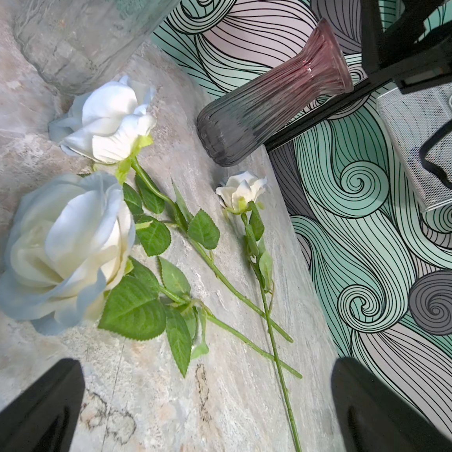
The side-to-side move that centers the gripper on the white rose at (74, 228) is 6.5 centimetres to the left.
Only counting the approach direction, the purple vase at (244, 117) is forward of the fingertip plane by 36.4 centimetres.
Aiming the tool tip at the purple vase without moving forward requires 5.8 centimetres to the right and 3.8 centimetres up.
